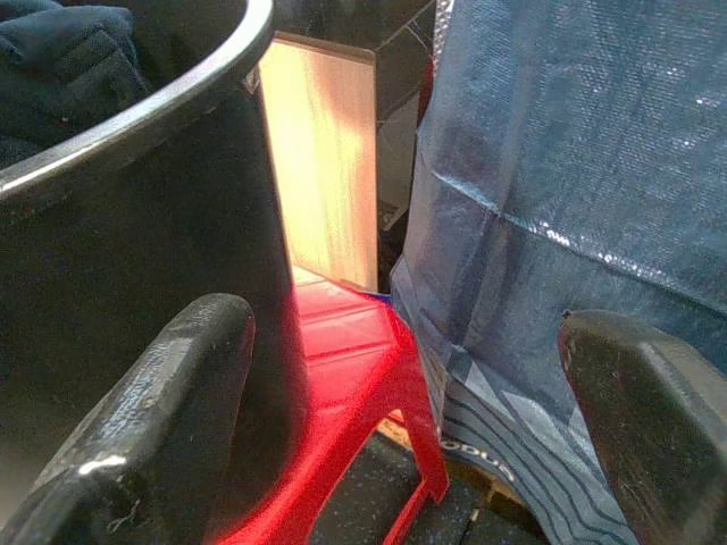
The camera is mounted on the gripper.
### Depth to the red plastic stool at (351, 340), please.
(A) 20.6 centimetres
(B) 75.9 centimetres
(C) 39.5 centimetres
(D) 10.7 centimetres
C

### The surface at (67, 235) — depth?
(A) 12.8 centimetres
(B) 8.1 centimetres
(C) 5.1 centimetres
A

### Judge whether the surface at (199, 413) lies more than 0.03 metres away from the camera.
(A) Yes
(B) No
A

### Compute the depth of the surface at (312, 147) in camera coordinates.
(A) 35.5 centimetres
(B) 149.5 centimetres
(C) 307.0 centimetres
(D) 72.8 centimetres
D

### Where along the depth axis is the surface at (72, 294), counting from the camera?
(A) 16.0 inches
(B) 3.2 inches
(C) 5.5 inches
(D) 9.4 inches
C

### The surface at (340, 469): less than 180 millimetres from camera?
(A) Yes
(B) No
B

